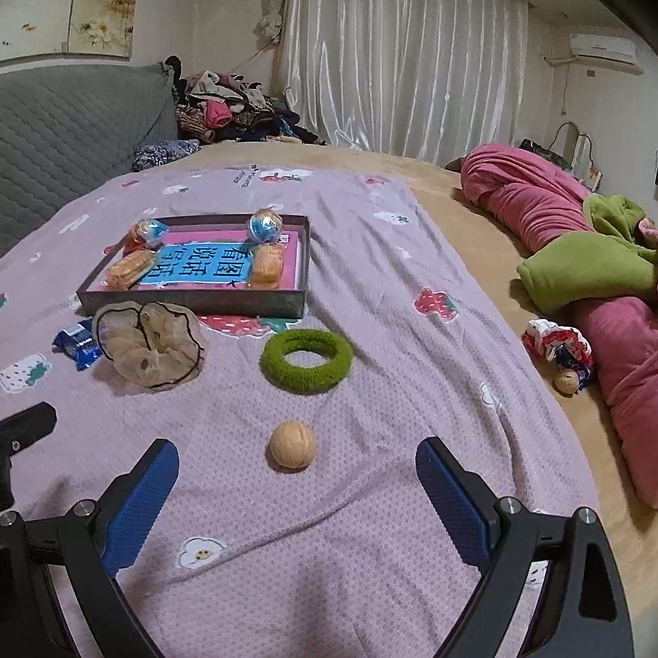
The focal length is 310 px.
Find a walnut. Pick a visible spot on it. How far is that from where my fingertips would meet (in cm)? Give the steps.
Where the fingertips would meet: pixel (302, 439), depth ≈ 12.9 cm
Walnut: pixel (290, 445), depth ≈ 20.6 cm
Forward = object depth - fingertip depth = 20.6 - 12.9 = 7.7 cm
Right of the fingertips ≈ -0.7 cm
Down from the fingertips ≈ 2.6 cm
Total distance = √(forward² + right² + down²) = √(7.7² + (-0.7)² + 2.6²) = 8.2 cm
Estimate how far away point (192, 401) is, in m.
0.24
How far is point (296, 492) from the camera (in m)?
0.20
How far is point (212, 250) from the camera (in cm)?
44.7
